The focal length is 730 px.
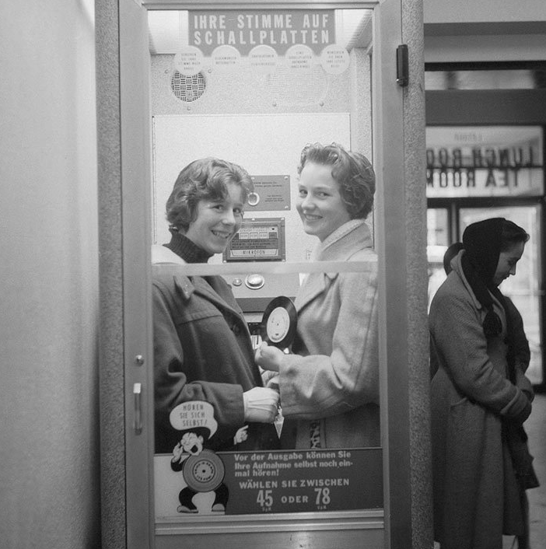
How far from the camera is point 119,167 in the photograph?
6.87ft

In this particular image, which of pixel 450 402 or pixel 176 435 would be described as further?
pixel 450 402

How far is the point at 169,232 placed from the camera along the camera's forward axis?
215cm

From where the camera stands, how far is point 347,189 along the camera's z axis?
216cm

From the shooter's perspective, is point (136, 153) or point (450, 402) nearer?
point (136, 153)

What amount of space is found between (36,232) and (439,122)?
252cm

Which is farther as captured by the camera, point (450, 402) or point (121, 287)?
point (450, 402)

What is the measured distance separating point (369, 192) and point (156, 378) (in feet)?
2.73

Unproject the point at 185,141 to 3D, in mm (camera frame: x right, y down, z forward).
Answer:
(-259, -392, 2140)

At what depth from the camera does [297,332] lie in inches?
85.2

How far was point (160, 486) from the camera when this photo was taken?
216 cm

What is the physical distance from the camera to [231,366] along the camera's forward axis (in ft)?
7.06

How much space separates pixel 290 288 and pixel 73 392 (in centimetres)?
69

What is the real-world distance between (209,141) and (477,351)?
139 centimetres

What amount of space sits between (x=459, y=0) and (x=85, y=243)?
1.75m

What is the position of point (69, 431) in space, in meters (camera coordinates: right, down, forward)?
(-0.56, 0.43, 2.03)

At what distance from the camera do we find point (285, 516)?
2.16m

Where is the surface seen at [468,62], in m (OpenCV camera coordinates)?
(0.81, -0.88, 2.99)

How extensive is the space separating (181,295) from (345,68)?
0.83m

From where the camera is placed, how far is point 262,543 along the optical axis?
2.16 m

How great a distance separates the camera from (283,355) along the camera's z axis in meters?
2.16
